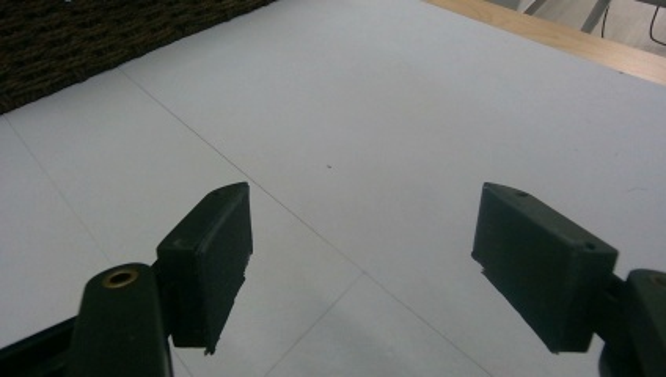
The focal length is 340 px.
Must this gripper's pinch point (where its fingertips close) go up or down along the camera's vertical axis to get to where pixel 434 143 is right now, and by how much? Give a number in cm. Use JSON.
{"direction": "up", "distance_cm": 3.8}

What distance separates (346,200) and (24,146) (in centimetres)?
23.7

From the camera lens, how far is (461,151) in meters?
0.241

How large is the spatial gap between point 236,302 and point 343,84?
19.5 cm

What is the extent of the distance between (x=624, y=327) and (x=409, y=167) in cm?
17.6

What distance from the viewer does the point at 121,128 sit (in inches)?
10.15

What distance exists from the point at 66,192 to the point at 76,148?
0.042 m

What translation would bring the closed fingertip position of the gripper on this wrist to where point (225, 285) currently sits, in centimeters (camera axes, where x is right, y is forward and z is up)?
(-3.3, -3.6, -1.5)

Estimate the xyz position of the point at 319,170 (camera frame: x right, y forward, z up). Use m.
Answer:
(-0.009, 0.231, 0.012)

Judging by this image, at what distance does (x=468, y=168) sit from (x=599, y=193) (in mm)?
82

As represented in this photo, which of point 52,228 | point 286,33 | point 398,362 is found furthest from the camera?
point 286,33

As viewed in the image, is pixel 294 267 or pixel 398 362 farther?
pixel 294 267

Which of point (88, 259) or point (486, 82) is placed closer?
point (88, 259)

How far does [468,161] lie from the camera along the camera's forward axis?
0.772 feet

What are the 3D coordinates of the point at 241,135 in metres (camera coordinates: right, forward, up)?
(-0.067, 0.252, 0.038)

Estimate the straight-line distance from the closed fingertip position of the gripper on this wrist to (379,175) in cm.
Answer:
11.9

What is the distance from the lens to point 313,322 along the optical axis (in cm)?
16.9

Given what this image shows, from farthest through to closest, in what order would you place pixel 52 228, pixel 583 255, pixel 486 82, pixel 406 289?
pixel 486 82 → pixel 52 228 → pixel 406 289 → pixel 583 255

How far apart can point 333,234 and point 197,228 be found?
0.436 feet

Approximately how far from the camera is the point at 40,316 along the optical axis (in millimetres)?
171

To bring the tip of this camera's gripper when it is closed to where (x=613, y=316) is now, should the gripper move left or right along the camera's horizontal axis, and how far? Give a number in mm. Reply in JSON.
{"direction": "right", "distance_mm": 44}

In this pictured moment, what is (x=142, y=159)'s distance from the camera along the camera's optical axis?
0.779 feet

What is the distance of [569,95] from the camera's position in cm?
28.0

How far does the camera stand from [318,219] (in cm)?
20.7

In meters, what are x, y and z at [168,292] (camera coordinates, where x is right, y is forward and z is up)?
(-0.032, 0.066, -0.020)

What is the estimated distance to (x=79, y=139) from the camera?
25.1 cm

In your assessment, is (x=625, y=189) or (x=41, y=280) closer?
(x=41, y=280)
